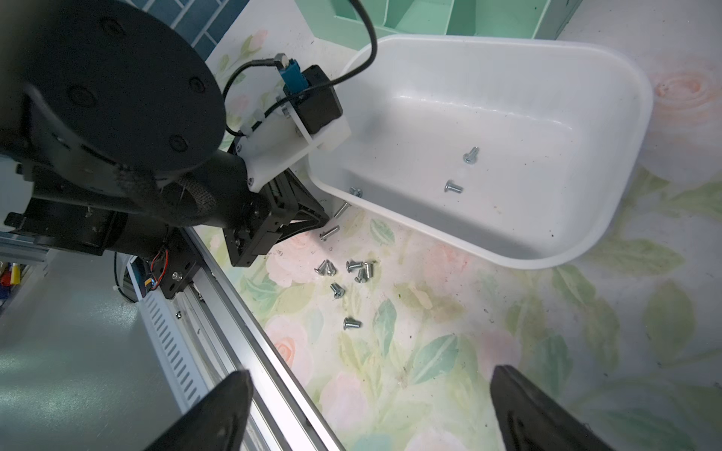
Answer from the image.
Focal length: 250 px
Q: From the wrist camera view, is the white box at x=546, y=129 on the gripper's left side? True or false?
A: False.
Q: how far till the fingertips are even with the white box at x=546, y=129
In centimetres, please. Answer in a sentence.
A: Along where the gripper points, the separation between its tips and the white box at x=546, y=129 is 19.2 cm.
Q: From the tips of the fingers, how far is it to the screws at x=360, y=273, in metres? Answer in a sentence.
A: Measured from the fingertips, the screws at x=360, y=273 is 0.172 m away.
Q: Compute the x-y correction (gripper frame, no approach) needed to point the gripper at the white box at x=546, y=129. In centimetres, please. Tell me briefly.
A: The gripper should go 17.0 cm right and 6.3 cm up.
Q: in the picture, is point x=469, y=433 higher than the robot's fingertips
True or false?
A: False.
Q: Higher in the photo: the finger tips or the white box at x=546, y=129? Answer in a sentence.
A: In the photo, the white box at x=546, y=129 appears higher than the finger tips.
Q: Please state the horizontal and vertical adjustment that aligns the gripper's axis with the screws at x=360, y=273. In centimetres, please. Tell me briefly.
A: Move 0.5 cm left and 6.8 cm down.
